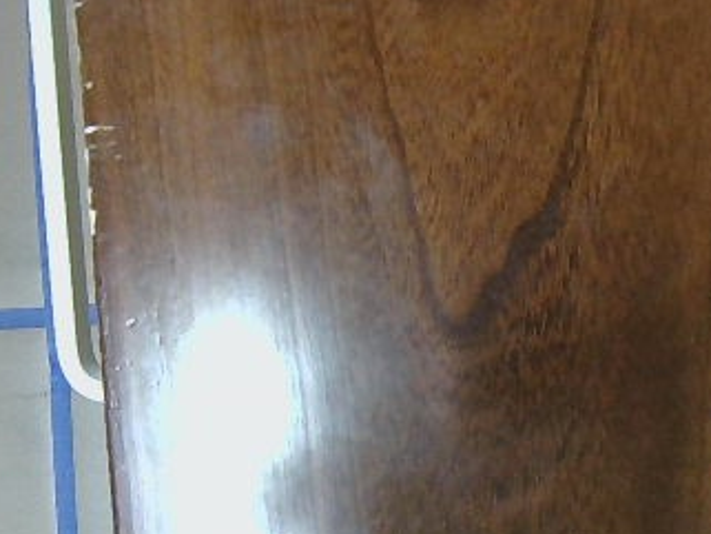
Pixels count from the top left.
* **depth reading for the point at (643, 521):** 29.6cm
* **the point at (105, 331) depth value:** 31.4cm
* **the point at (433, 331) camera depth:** 30.1cm
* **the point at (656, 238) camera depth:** 29.2cm
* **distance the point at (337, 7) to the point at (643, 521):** 17.3cm
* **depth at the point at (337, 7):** 30.1cm
